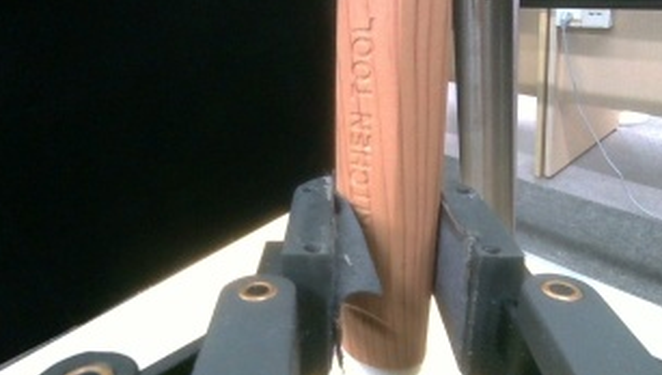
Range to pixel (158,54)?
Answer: roughly 106.7 cm
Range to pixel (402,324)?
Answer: roughly 10.4 cm
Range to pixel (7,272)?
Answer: roughly 100.8 cm
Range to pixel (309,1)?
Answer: roughly 124.7 cm
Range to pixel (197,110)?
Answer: roughly 114.8 cm
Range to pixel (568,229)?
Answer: roughly 147.7 cm
